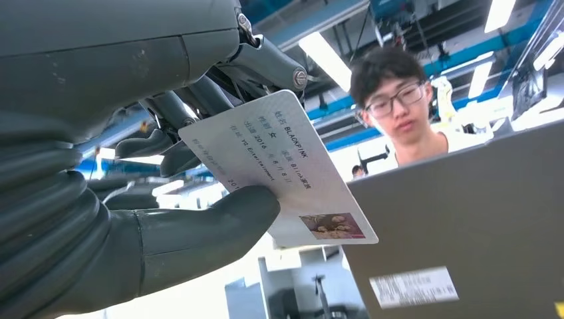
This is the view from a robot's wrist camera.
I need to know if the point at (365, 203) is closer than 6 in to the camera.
No
